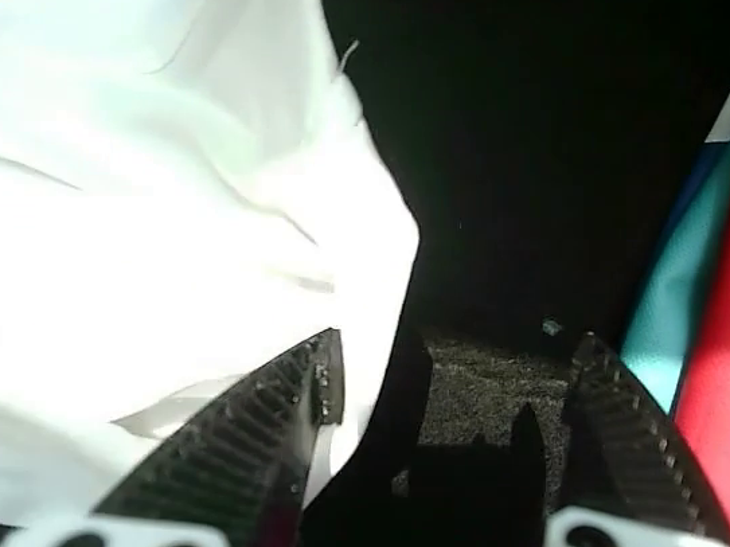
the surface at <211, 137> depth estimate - 7.0 in.
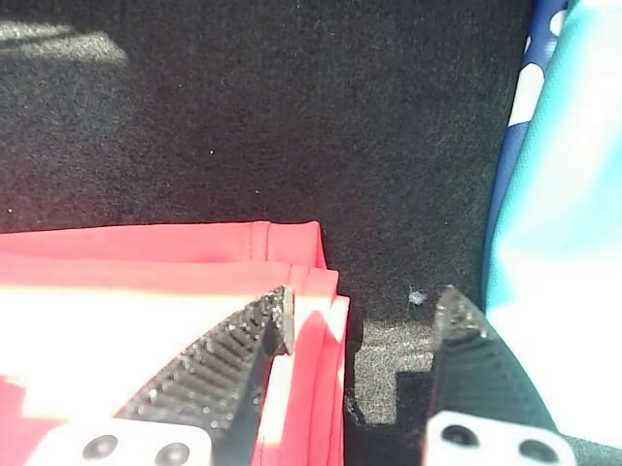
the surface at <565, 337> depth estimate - 5.9 in.
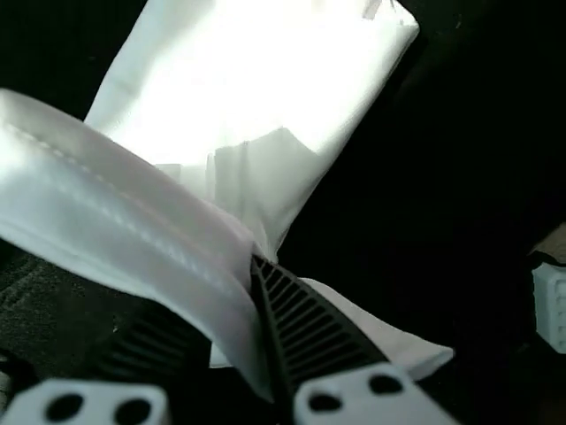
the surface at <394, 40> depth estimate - 7.8 in.
